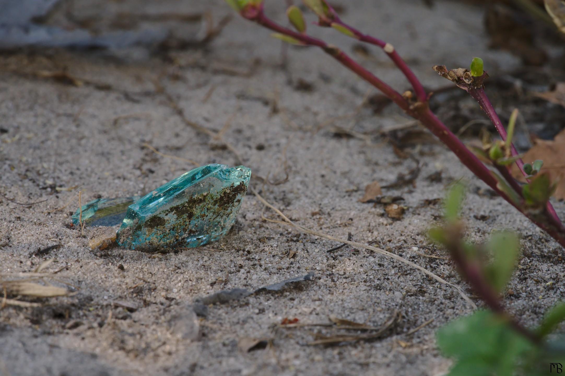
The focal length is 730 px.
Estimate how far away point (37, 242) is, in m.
0.216
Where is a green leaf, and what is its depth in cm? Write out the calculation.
Pixel: (501, 258)
Endpoints: (496, 292), (507, 231)
Size in the image = sqrt((507 - 496)^2 + (292 - 231)^2) = 62 px
Physical size: about 1.3 cm
Depth = focal length * physical size / size in the image = 730 * 1.3 / 62 = 15.3 cm
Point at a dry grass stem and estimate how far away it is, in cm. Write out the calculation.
Pixel: (363, 246)
Endpoints: (249, 187), (475, 304)
Size in the image = sqrt((475 - 249)^2 + (304 - 187)^2) = 254 px
Physical size: about 7.7 cm
Depth = focal length * physical size / size in the image = 730 * 7.7 / 254 = 22.1 cm
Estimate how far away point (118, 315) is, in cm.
19.5
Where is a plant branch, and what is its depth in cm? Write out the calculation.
Pixel: (327, 49)
Endpoints: (247, 7), (408, 104)
Size in the image = sqrt((408 - 247)^2 + (104 - 7)^2) = 188 px
Physical size: about 4.8 cm
Depth = focal length * physical size / size in the image = 730 * 4.8 / 188 = 18.6 cm
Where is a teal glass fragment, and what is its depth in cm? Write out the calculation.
Pixel: (186, 209)
Endpoints: (117, 242), (249, 177)
Size in the image = sqrt((249 - 117)^2 + (242 - 177)^2) = 147 px
Physical size: about 4.4 cm
Depth = focal length * physical size / size in the image = 730 * 4.4 / 147 = 21.9 cm
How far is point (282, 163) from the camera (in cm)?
28.5
